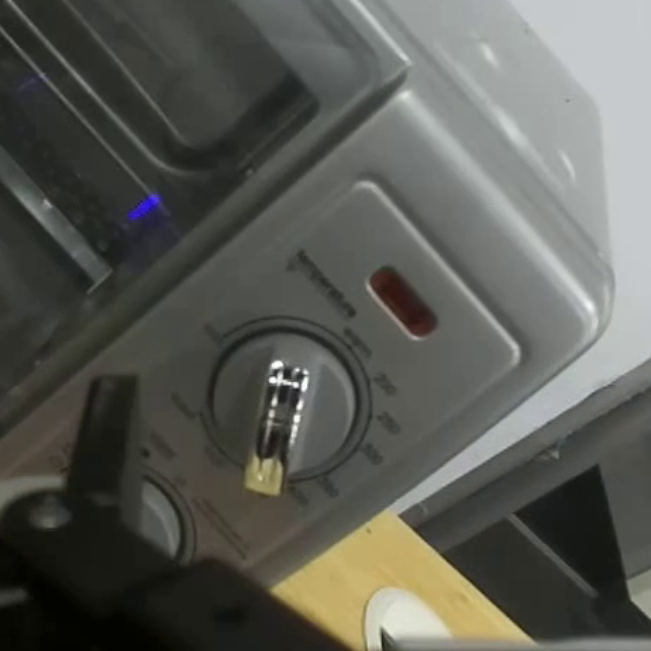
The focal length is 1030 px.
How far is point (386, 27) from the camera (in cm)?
24.6
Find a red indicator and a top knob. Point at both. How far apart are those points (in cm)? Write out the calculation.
Red indicator: pixel (402, 303), depth ≈ 25.1 cm
Top knob: pixel (281, 406), depth ≈ 24.6 cm
Offset in the image plane ≈ 3.8 cm
Depth offset = 25.1 − 24.6 = 0.5 cm
Straight-line distance = √(offset in the image plane² + depth offset²) = √(3.8² + 0.5²) = 3.8 cm
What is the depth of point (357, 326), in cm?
25.4
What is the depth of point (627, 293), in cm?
76.2
